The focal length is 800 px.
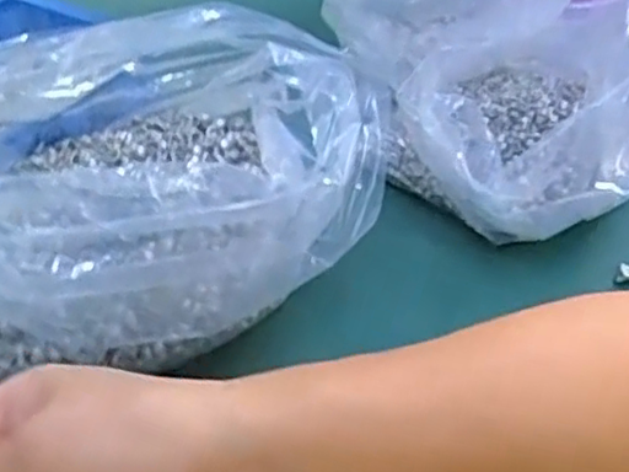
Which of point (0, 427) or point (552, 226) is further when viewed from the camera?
point (552, 226)

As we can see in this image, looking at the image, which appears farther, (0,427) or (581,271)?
(581,271)

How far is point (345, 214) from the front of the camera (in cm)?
50.1

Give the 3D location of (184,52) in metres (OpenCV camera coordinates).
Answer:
(-0.084, -0.119, 0.516)

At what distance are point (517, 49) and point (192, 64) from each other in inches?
11.08

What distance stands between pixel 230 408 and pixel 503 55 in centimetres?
47.6

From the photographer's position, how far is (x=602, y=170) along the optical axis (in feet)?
1.773

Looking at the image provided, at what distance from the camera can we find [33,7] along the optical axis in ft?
2.532

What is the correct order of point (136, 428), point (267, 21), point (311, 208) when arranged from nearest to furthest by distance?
1. point (136, 428)
2. point (311, 208)
3. point (267, 21)

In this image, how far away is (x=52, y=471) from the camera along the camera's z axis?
0.247 m

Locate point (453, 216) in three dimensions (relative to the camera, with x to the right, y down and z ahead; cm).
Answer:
(10.7, -1.5, 60.7)

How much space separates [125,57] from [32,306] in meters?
0.188

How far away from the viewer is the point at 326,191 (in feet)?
1.487

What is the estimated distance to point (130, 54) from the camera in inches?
20.79

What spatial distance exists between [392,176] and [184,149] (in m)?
0.200

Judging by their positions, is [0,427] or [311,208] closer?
[0,427]

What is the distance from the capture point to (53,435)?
0.248 m

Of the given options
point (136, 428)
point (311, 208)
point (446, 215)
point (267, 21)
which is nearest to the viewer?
point (136, 428)

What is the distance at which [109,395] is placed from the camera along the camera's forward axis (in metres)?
0.261

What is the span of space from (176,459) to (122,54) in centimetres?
34.2

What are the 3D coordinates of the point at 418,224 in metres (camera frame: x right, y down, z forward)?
(0.080, -0.009, 0.612)

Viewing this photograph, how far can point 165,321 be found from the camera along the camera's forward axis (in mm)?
460
